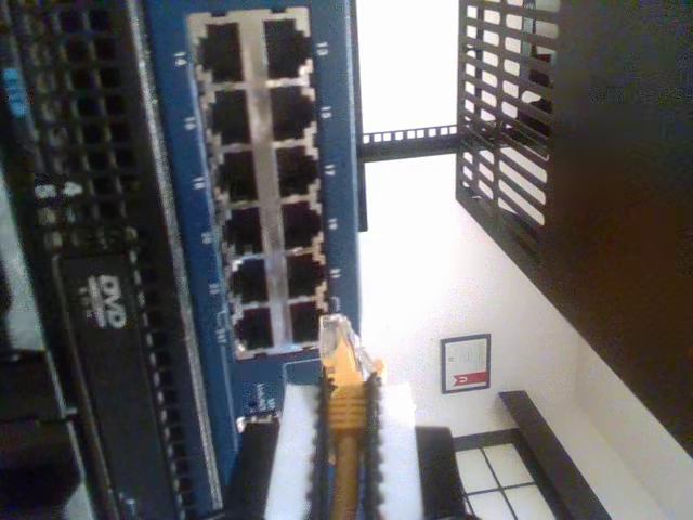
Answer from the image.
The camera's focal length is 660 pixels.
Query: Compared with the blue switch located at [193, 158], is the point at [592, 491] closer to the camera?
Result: No.
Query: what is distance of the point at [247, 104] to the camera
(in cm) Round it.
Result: About 15 cm from the camera.
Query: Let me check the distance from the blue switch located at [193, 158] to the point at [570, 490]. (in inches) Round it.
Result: Estimated: 173 in.
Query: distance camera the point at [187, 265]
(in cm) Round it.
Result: Around 16 cm.
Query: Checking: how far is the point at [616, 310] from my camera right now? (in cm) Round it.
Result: I'd say 35 cm.
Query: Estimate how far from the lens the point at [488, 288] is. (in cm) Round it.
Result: Depth: 429 cm.
